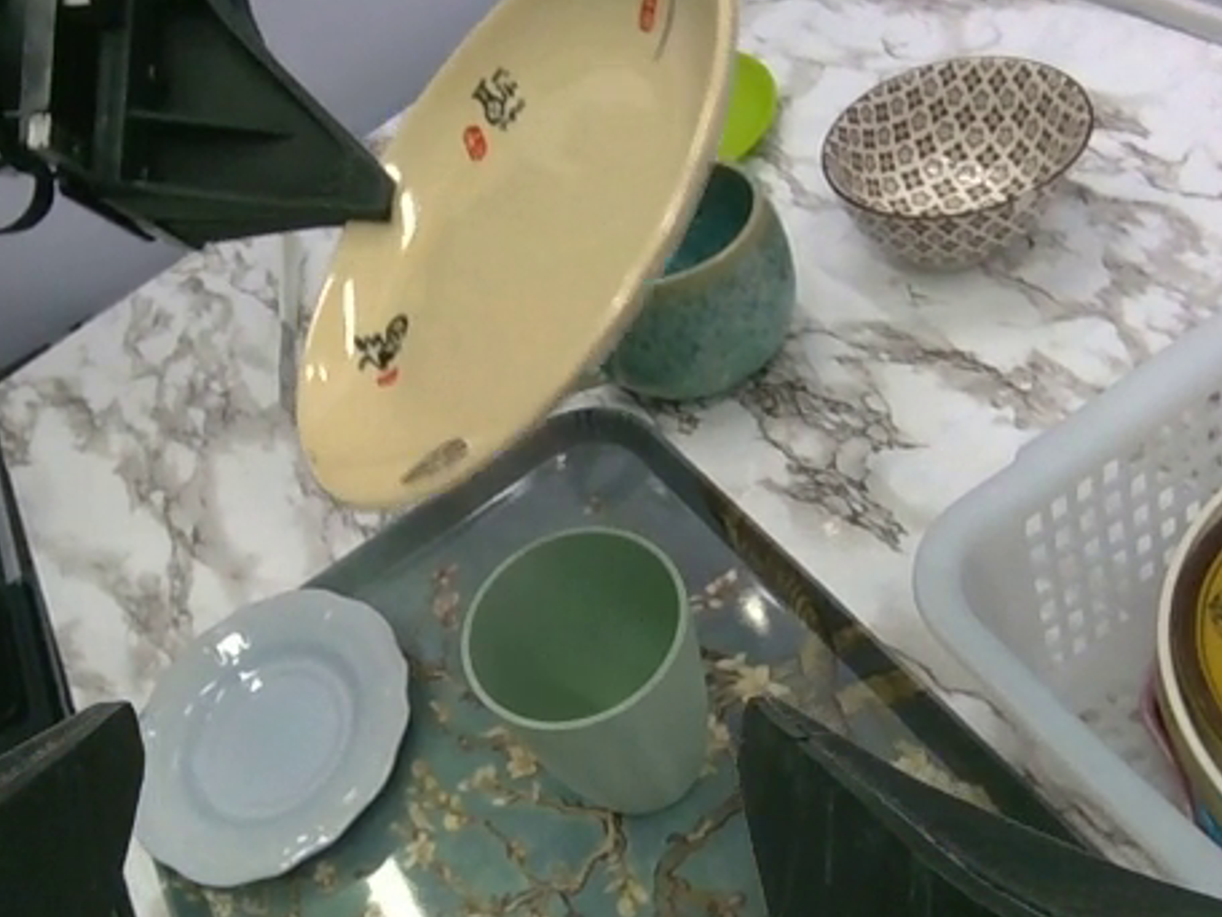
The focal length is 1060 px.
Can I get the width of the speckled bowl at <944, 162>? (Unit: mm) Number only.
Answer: 120
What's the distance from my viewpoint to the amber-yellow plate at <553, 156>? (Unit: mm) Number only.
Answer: 265
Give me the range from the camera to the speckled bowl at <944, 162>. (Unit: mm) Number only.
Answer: 539
